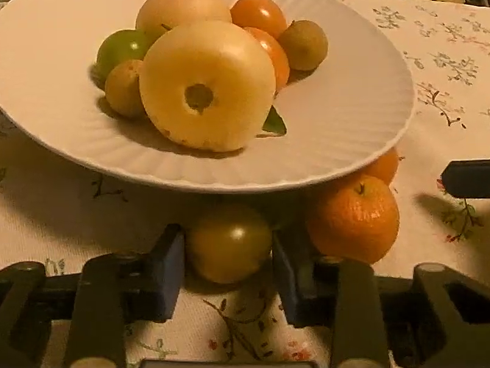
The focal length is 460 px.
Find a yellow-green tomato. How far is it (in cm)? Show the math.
Pixel: (230, 243)
Edges: (192, 267), (264, 219)
Apparent span = sqrt((264 - 192)**2 + (267 - 219)**2) = 87 px
Actual span ~ 3.0 cm
Distance = focal length * actual span / apparent span = 460 * 3.0 / 87 = 15.9 cm
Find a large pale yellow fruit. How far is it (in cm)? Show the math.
Pixel: (206, 75)
Edges: (140, 74), (274, 95)
Apparent span = sqrt((274 - 140)**2 + (95 - 74)**2) = 136 px
Actual span ~ 5.1 cm
Distance = focal length * actual span / apparent span = 460 * 5.1 / 136 = 17.2 cm
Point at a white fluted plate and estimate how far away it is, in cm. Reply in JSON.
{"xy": [351, 108], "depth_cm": 21.1}
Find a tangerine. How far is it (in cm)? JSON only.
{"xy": [355, 218], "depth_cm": 16.0}
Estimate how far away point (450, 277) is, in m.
0.09
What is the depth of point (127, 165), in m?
0.14
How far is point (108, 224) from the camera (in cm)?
17.2
